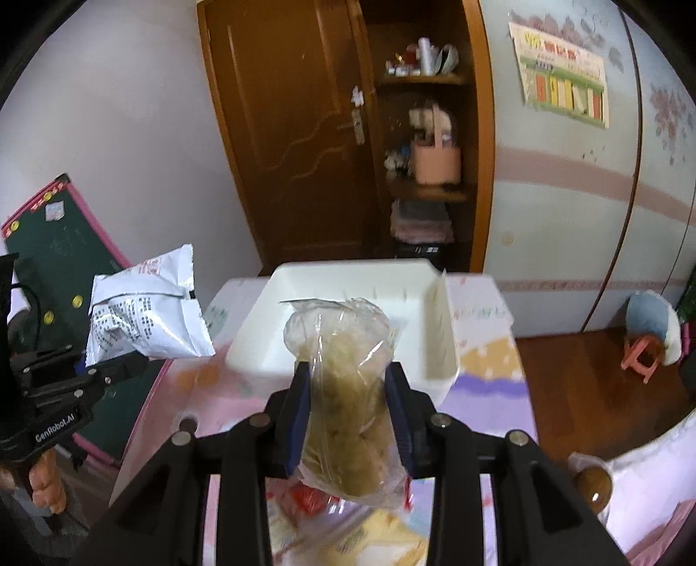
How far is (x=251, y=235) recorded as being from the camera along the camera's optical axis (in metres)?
1.68

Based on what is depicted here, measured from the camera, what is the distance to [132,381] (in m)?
0.52

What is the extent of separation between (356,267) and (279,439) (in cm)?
42.5

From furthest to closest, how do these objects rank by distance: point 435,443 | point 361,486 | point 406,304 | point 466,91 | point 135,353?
point 466,91
point 406,304
point 135,353
point 361,486
point 435,443

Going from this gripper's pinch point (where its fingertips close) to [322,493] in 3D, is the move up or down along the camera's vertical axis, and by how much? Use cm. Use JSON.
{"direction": "down", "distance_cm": 18.3}

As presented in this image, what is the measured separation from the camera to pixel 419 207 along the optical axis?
48.77 inches

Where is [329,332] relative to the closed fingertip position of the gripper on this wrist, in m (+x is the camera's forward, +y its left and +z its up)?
(-0.003, 0.011, 0.021)

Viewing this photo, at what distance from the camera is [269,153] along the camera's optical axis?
132.4 centimetres

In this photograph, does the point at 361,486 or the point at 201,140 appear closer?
the point at 361,486

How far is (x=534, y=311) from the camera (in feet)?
3.36

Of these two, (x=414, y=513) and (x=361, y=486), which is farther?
(x=414, y=513)

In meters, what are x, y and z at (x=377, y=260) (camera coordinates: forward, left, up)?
(1.718, -0.187, 0.259)

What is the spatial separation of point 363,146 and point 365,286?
1.09 m

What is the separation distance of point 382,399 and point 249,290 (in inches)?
22.59

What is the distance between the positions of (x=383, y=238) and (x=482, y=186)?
90.1cm

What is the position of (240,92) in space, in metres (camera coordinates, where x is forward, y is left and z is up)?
(1.066, 0.611, 1.167)

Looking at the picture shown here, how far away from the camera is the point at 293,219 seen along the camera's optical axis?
63.02 inches

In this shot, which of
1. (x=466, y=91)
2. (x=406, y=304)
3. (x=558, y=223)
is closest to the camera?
(x=406, y=304)

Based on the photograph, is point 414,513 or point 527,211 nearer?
point 414,513

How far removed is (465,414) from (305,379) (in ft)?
0.99

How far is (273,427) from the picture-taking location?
75mm

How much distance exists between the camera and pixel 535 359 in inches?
41.29

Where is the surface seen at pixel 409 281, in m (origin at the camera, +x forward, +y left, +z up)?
(0.480, -0.111, 0.033)

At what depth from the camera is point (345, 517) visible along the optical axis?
238 mm

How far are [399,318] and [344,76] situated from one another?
1.28m

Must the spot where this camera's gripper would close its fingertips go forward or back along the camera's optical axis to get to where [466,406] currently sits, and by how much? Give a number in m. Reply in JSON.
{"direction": "forward", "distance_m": 0.197}

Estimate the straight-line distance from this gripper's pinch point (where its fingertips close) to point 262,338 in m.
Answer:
0.35
